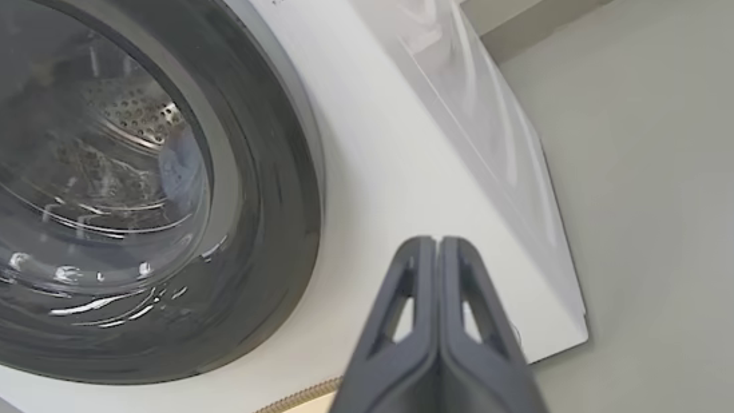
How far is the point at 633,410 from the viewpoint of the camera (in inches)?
21.60

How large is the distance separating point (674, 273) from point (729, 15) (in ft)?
1.480

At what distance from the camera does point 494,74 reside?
0.755 m

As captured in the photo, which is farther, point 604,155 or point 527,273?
point 604,155

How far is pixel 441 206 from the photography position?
529mm

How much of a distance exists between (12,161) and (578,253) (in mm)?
576

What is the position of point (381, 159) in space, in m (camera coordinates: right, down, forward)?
(0.011, -0.037, 0.508)

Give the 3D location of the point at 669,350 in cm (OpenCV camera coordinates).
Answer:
(26.3, 12.6, 56.5)

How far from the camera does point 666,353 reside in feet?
1.854

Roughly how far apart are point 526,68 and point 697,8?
11.66 inches

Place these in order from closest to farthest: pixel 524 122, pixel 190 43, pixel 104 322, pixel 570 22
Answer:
pixel 190 43
pixel 104 322
pixel 524 122
pixel 570 22

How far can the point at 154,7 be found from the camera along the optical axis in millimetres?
413

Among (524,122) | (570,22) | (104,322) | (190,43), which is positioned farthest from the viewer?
(570,22)

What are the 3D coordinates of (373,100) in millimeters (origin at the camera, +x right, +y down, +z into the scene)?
(5, -78, 478)

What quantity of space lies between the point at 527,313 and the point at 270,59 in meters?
0.322

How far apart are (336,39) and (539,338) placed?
1.109 ft

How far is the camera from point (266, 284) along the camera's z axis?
1.759ft

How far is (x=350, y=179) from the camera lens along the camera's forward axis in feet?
1.712

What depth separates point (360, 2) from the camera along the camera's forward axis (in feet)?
1.500

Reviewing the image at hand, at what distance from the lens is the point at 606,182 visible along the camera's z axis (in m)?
0.770

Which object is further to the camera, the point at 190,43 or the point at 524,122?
the point at 524,122

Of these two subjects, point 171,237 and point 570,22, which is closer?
point 171,237

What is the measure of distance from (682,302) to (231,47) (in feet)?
1.495
